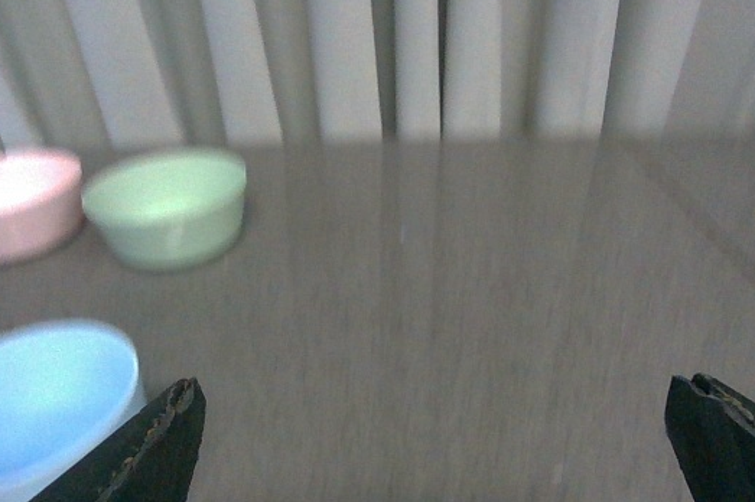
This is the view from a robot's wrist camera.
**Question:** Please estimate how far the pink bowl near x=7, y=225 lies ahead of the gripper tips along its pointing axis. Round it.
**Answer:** 29 cm

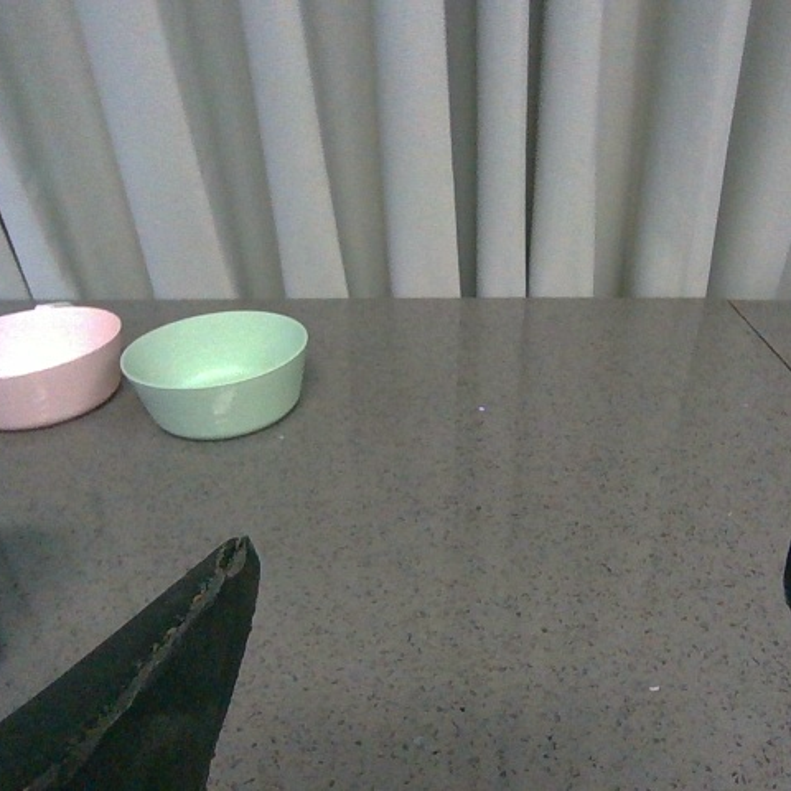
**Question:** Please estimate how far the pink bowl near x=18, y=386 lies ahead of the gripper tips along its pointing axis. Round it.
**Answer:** 28 cm

